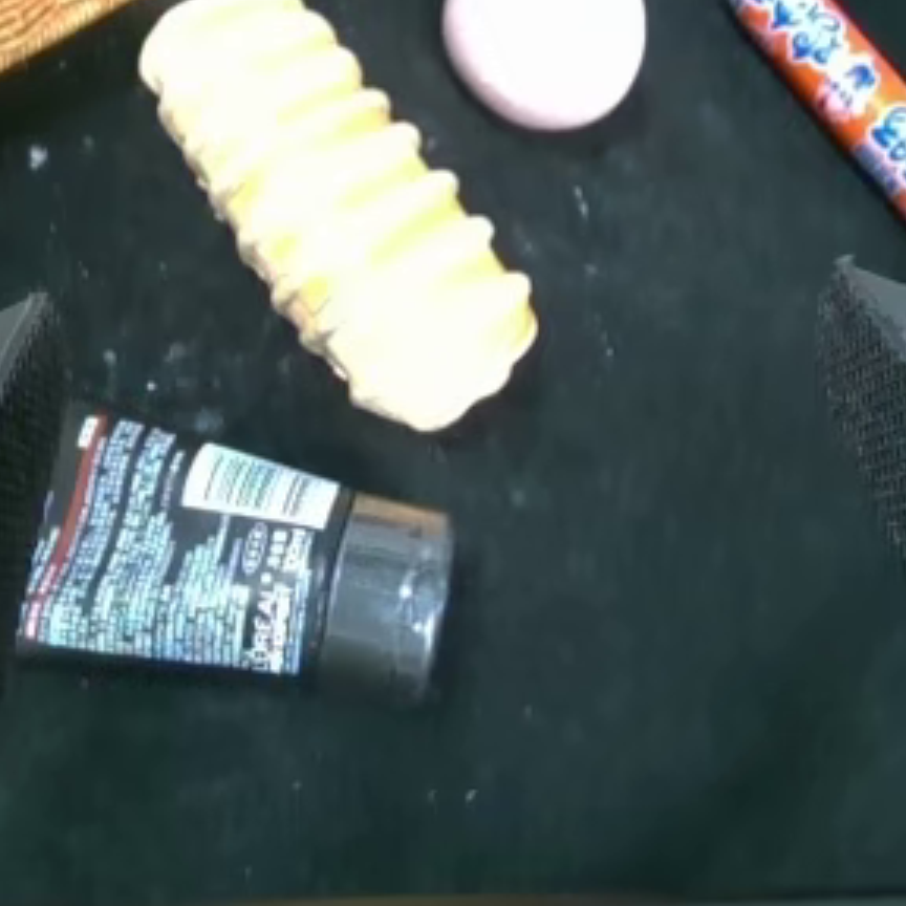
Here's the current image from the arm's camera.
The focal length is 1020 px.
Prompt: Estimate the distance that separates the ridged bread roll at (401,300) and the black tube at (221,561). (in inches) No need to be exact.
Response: about 3 inches

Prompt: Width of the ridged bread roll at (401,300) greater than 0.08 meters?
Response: no

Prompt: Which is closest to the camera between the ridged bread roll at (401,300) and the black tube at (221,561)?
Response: the black tube

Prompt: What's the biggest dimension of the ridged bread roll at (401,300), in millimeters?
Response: about 143 millimeters

